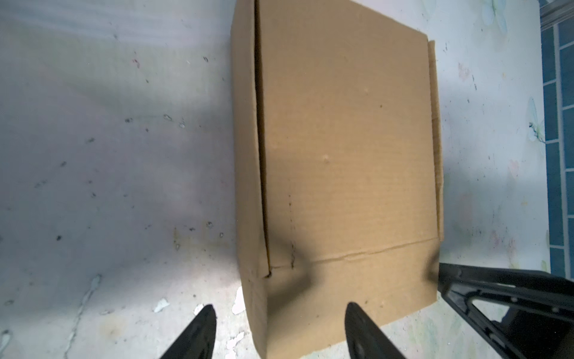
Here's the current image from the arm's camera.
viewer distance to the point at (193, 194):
0.138 m.
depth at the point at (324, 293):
0.113 m.
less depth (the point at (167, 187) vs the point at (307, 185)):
The point at (307, 185).
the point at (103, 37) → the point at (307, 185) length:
0.148 m.
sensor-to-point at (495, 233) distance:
0.313 m.
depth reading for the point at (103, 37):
0.121 m.
